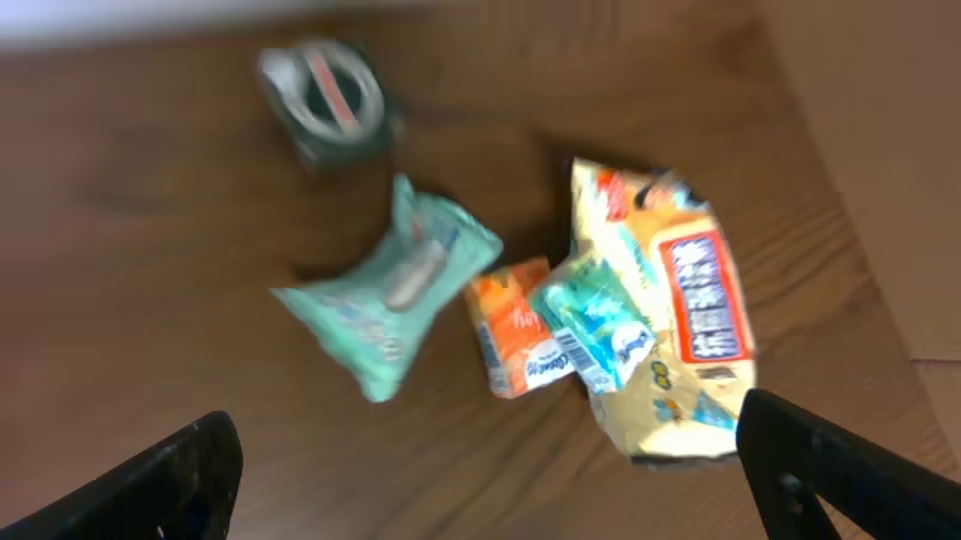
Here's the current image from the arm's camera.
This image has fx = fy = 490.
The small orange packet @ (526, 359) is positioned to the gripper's right.
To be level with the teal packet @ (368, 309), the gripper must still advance 15.7 centimeters.
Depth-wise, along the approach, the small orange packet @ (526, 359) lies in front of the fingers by 17.0 centimeters.
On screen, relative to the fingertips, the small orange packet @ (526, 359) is higher.
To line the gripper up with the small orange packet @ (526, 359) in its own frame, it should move 2.9 centimeters right and 9.9 centimeters down.
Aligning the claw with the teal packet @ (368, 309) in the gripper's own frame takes 5.9 centimeters left and 5.8 centimeters down.
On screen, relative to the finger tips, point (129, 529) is lower.
